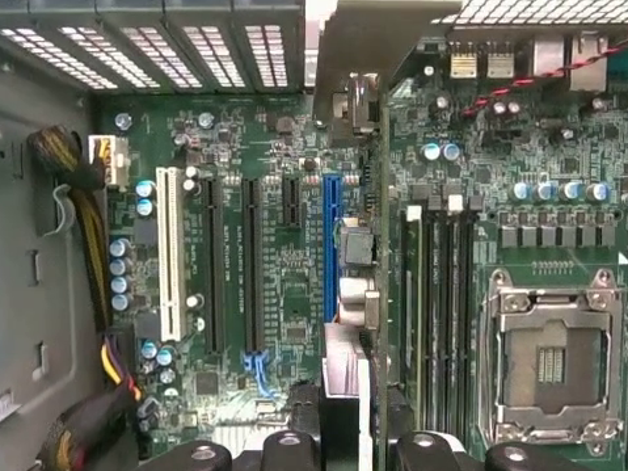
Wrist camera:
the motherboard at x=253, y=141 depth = 27cm
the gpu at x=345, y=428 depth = 12cm
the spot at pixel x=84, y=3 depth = 16cm
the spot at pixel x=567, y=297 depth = 27cm
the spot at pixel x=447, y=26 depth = 23cm
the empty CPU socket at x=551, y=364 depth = 27cm
